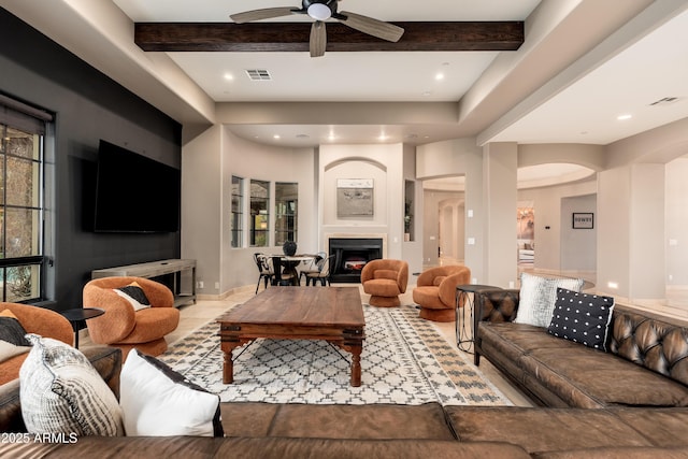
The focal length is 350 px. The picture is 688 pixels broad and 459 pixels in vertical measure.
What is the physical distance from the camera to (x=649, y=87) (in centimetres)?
368

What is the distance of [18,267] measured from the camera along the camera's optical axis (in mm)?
3236

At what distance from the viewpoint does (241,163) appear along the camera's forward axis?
679 cm

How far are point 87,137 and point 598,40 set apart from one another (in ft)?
17.6

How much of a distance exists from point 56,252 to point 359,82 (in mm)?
4233

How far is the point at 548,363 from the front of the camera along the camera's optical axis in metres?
2.09

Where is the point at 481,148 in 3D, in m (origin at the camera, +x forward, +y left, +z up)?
(6.61, -2.62, 1.54)

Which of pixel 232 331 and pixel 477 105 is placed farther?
pixel 477 105

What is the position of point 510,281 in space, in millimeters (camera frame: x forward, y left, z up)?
(6098, -2931, -910)

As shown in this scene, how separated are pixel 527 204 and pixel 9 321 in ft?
41.7

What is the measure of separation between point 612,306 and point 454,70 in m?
3.49

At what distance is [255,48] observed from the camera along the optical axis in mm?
3795

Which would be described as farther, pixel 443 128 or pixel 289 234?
pixel 289 234

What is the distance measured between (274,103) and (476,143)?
3.82 meters

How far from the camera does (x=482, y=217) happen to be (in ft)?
21.2

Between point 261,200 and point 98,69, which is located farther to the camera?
point 261,200

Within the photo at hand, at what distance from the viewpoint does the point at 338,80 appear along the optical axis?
4973 mm

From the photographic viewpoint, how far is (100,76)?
4.11 m

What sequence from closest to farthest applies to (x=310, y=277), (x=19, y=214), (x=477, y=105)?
(x=19, y=214)
(x=477, y=105)
(x=310, y=277)

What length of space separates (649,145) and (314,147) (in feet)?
19.5

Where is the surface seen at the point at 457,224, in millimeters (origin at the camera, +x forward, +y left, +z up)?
(13766, -4518, 214)

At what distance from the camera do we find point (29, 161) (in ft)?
11.0

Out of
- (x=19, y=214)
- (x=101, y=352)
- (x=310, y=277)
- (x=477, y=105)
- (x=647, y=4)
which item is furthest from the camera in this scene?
(x=310, y=277)
